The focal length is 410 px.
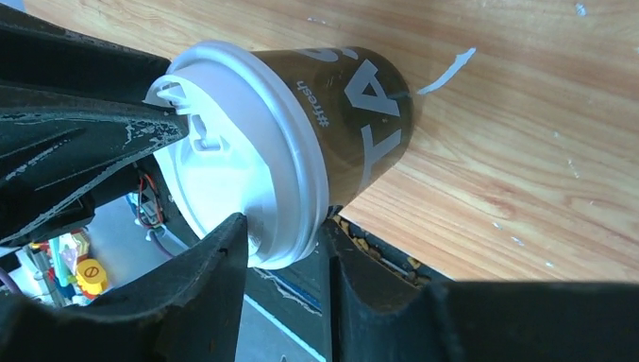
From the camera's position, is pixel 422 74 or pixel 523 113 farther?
pixel 422 74

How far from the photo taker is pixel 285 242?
138 mm

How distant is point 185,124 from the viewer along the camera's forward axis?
0.14m

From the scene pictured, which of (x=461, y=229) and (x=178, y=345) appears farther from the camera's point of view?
(x=461, y=229)

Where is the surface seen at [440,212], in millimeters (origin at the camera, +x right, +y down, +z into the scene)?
(64, 17, 220)

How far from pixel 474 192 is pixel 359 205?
0.07m

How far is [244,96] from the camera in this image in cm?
12.9

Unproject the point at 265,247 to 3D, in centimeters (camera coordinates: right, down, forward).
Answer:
(-1.9, 2.3, 14.2)

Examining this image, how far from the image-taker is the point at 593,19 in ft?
0.48

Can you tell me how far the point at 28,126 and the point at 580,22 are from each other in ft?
0.63

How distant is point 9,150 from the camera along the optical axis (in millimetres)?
125

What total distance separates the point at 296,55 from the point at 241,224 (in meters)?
0.07

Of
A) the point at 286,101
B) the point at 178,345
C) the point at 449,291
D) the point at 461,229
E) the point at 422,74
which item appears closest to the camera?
the point at 449,291

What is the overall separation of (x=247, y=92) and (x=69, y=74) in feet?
0.24

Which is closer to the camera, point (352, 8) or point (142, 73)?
point (142, 73)

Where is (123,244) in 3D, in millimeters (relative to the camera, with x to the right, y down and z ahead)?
(-299, 96, 601)

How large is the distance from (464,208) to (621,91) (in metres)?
0.08

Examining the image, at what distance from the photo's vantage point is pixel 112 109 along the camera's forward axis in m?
0.13

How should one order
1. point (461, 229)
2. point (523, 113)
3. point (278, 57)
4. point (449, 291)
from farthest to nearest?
point (461, 229), point (523, 113), point (278, 57), point (449, 291)

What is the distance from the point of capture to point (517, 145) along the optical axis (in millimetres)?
181

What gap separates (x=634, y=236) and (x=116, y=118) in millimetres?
201

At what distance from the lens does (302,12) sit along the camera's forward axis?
0.22m

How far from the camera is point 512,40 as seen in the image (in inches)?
6.48
